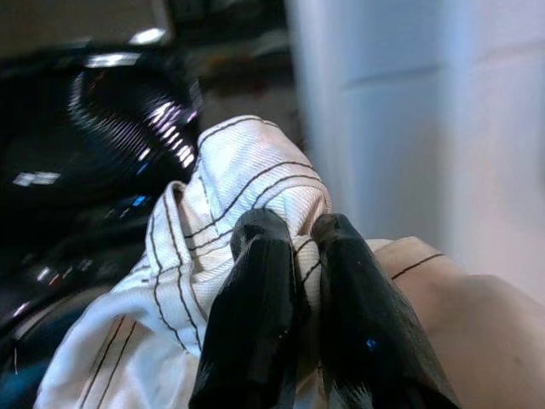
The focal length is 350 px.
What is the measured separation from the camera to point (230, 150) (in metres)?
0.121

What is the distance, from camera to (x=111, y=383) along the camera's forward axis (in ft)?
0.378

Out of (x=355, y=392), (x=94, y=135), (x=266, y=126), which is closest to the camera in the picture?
(x=355, y=392)

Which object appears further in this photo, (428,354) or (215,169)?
(215,169)

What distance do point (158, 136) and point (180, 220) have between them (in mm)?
632

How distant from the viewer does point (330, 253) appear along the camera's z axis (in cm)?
7.4

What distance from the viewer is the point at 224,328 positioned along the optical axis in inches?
2.39

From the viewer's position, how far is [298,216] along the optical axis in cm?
9.3

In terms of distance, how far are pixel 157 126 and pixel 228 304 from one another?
0.703m

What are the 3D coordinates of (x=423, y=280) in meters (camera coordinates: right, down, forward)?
(0.044, 0.023, 0.099)

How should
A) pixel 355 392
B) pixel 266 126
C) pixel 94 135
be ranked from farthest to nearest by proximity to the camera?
pixel 94 135 > pixel 266 126 > pixel 355 392

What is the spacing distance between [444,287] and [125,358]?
0.339 feet

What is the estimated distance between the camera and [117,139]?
69.4 cm

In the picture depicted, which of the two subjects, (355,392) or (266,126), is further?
(266,126)

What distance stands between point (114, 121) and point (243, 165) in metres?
0.666

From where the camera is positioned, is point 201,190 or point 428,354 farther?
point 201,190

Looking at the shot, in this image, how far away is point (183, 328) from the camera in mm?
102

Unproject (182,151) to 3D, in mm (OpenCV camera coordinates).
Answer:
(-187, -105, 718)

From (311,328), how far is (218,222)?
0.056 meters

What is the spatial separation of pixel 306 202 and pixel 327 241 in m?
0.019

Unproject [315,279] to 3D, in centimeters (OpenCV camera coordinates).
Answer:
(0.9, 1.7, 7.5)

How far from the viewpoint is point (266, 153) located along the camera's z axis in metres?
0.112

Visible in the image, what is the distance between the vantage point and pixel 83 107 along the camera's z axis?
67.7cm
